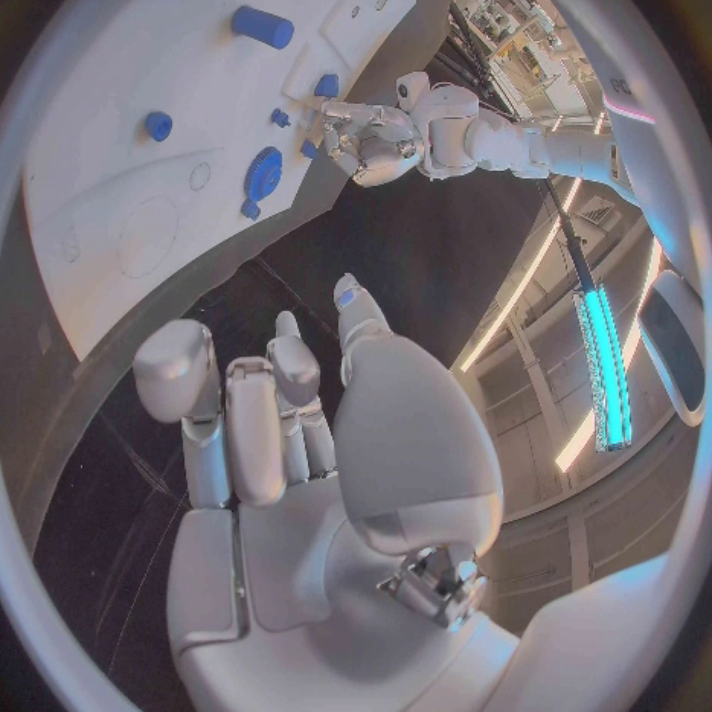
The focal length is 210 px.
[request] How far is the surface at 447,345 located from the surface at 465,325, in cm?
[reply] Roughly 16 centimeters in a straight line.
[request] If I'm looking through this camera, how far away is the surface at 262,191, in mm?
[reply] Its depth is about 208 millimeters.
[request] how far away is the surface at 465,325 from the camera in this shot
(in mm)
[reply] It's about 1240 millimeters away.
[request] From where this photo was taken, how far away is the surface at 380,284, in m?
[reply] Its depth is about 1.10 meters.
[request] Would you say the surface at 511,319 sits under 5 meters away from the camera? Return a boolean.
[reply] True
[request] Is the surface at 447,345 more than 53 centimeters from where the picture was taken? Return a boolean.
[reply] True
